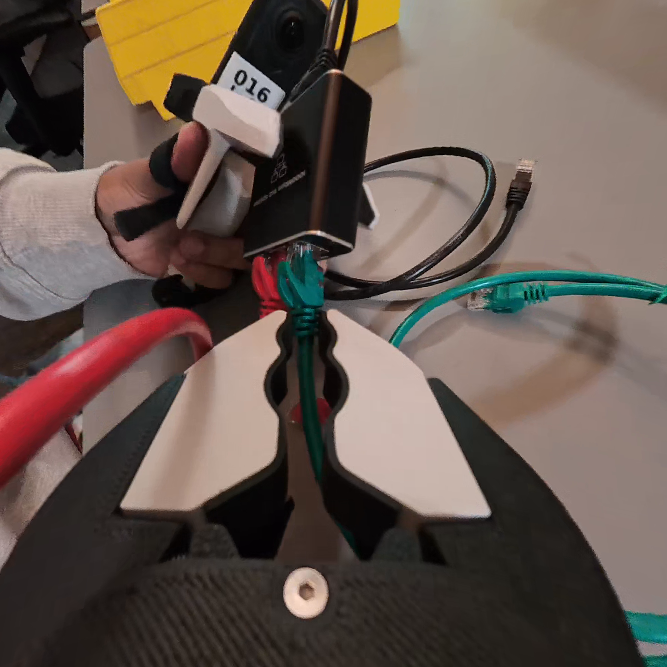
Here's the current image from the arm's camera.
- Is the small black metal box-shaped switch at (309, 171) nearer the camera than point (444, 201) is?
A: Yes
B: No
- A
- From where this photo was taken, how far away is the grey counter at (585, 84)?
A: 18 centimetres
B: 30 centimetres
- B
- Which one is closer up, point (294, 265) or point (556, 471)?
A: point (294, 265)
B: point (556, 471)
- A
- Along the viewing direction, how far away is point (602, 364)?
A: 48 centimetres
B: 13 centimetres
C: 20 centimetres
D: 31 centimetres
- C
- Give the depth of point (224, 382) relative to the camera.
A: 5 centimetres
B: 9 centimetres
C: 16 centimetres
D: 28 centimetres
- B
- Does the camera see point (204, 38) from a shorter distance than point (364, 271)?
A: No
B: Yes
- A
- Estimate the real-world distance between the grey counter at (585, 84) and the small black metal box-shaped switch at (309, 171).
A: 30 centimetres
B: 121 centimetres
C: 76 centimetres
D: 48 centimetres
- A
